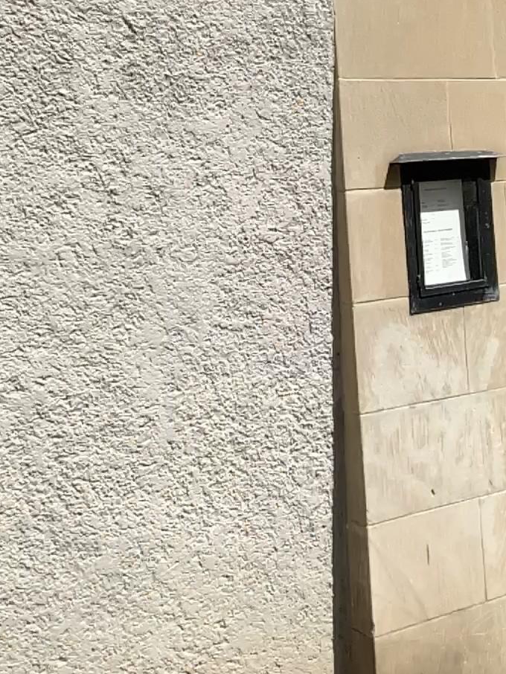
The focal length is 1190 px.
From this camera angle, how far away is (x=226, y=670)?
3179 millimetres

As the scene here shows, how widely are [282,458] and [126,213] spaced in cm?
80

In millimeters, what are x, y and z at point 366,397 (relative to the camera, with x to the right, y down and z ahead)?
(305, 161, 3220)

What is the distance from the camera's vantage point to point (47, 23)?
105 inches

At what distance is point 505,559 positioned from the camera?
354 cm

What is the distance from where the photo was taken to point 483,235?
3452 millimetres

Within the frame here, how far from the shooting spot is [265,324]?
3108 millimetres

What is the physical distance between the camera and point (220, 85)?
9.63ft

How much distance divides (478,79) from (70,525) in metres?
1.68

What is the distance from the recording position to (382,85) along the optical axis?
3.19 m

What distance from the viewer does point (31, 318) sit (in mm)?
2742

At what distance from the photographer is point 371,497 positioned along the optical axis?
326cm

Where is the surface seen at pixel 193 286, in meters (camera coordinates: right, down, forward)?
(-0.15, -0.13, 2.97)

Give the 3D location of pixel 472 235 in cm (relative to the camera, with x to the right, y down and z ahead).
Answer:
(64, -30, 344)
